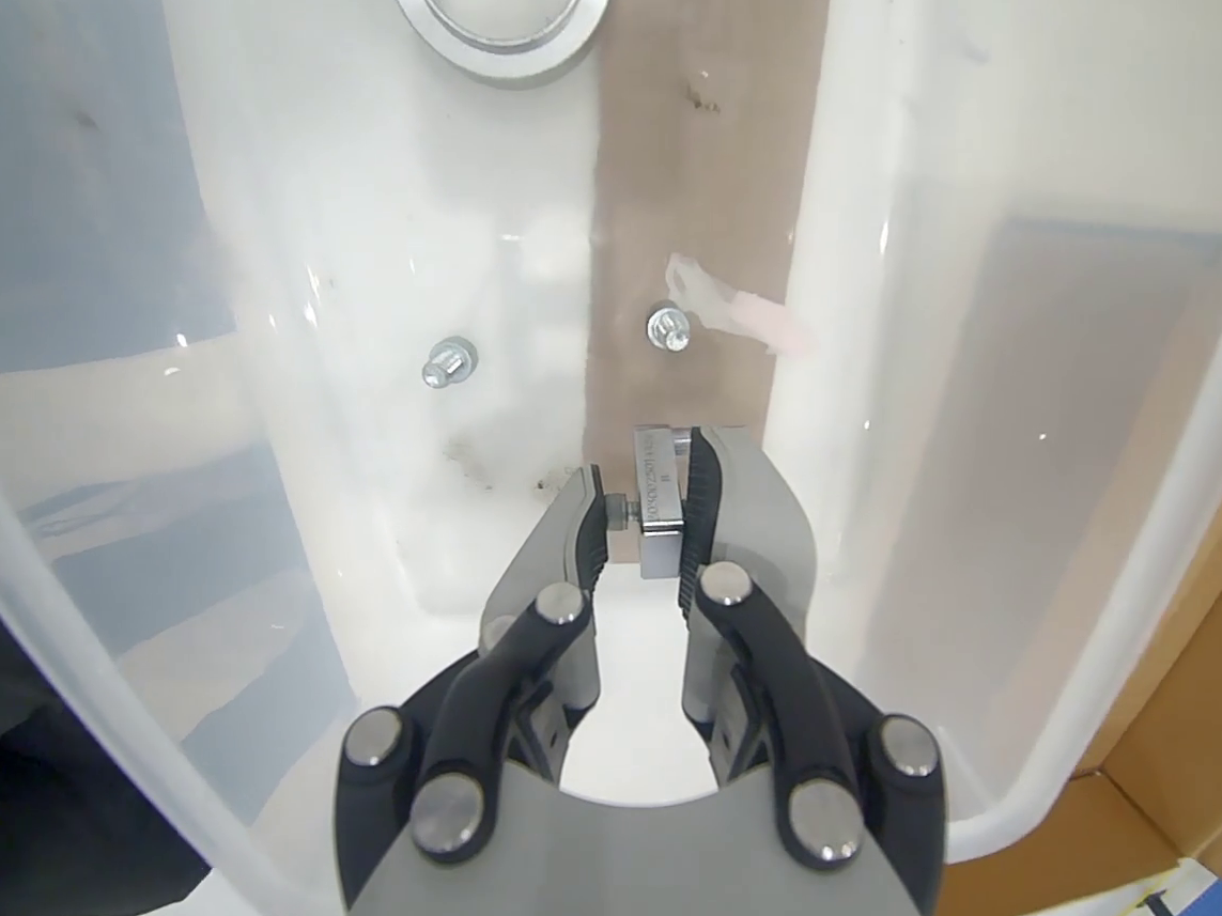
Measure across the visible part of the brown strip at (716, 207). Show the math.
Real size ≈ 5.8 cm
Edges: (596, 190), (794, 219)
Size in the image = √((794 − 596)² + (219 − 190)²) = 200 px
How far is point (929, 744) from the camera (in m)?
0.07
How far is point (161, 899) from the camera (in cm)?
54.2
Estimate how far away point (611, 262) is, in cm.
14.9
